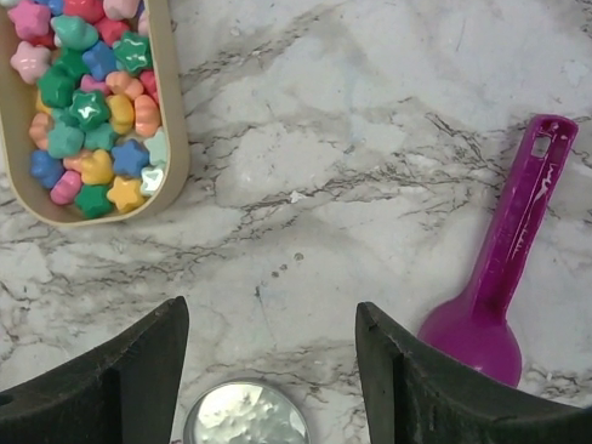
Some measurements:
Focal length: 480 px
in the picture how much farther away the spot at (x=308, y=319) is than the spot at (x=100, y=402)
0.223 metres
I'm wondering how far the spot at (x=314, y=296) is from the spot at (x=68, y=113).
0.189 metres
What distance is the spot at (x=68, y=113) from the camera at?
0.290 metres
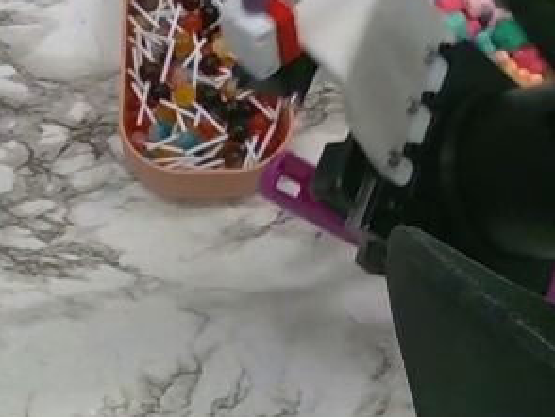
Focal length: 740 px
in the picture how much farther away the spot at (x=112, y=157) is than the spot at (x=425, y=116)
0.204 metres
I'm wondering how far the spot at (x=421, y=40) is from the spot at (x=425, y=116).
0.025 metres
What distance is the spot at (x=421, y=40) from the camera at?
0.246 metres
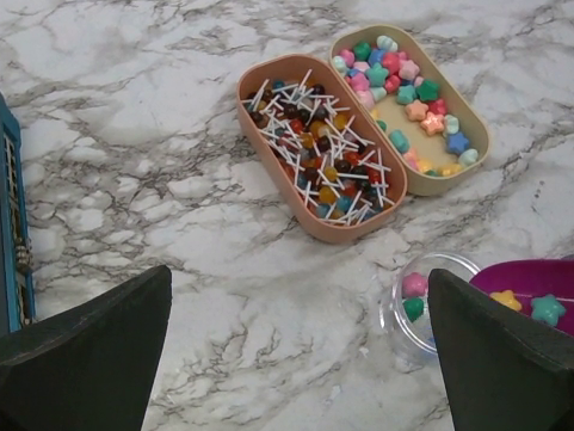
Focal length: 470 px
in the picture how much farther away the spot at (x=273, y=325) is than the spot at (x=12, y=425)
0.318 metres
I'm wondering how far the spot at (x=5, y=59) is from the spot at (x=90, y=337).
0.492 metres
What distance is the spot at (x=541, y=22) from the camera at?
0.581 metres
